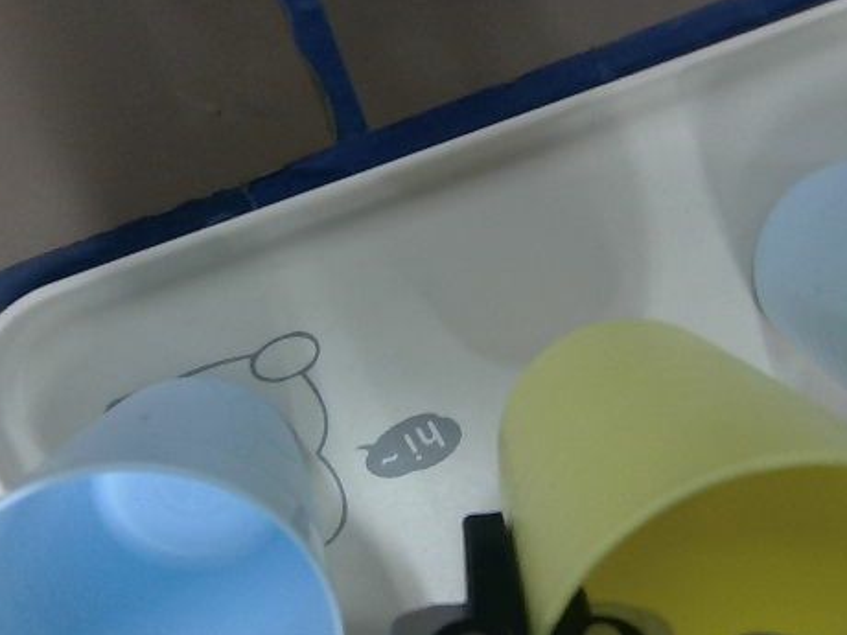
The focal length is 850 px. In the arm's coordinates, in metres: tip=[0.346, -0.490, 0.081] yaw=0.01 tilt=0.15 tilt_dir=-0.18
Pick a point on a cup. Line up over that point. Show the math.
Cup: pixel (153, 565)
Spot straight below the gripper: (449, 423)
Offset right in the image ≈ -0.081 m
Offset up in the image ≈ -0.031 m
Image right, in the arm's axes = (cos(yaw), sin(yaw)) = (cos(0.01), sin(0.01)) = (1.000, 0.010)
Image up, in the arm's axes = (-sin(yaw), cos(yaw)) = (-0.010, 1.000)
Move = offset right * image right + offset up * image up = -0.081 * (1.000, 0.010) + (-0.031) * (-0.010, 1.000) = (-0.081, -0.032) m
Target = tip + move = (0.346, -0.490) + (-0.081, -0.032) = (0.265, -0.522) m
Length of the move = sqrt((-0.081)^2 + (-0.032)^2) = 0.087 m
Lined up before the move (within 0.02 m)? 0.087 >= 0.02, so no
